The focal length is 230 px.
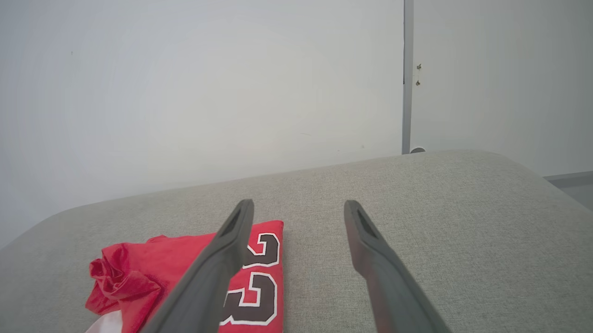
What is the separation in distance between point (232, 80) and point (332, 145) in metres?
0.303

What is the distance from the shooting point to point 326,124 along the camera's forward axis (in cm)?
59.9

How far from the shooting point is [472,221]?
0.862 feet

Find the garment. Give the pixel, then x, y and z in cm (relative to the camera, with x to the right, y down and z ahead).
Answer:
(166,258), at (-14.1, 10.0, 24.5)

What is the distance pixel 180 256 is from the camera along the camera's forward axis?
24.6cm

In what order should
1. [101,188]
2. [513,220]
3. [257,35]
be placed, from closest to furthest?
1. [513,220]
2. [257,35]
3. [101,188]

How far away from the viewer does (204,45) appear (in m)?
0.515

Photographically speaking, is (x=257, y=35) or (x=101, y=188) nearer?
(x=257, y=35)

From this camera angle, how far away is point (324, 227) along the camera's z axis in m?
0.294

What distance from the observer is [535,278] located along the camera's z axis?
0.194m

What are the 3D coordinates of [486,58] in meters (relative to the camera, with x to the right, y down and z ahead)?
(0.434, -0.248, 0.511)

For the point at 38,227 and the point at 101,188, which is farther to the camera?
the point at 101,188

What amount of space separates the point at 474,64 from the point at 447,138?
0.618ft

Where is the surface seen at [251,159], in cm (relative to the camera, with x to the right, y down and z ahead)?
(-12.9, -1.8, 65.7)

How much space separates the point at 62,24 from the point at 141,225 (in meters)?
0.517

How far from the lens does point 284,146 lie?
63.3 cm

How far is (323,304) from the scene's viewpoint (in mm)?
214

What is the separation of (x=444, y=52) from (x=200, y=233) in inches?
24.32
